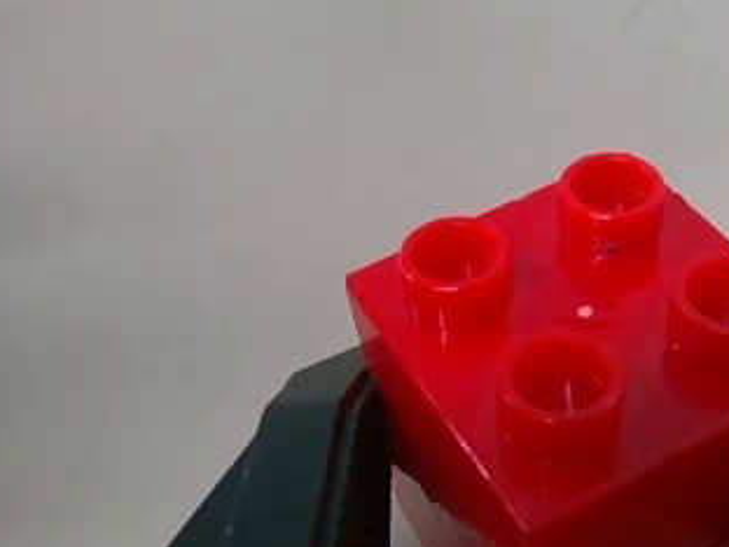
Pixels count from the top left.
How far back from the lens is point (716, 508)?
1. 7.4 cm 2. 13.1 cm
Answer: 1
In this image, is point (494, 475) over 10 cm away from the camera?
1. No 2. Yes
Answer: 1
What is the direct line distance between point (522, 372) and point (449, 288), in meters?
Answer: 0.010 m
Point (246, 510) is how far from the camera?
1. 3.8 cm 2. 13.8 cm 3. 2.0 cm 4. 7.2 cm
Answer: 4
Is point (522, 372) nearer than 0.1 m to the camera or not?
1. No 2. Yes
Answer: 2
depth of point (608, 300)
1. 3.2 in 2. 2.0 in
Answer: 1
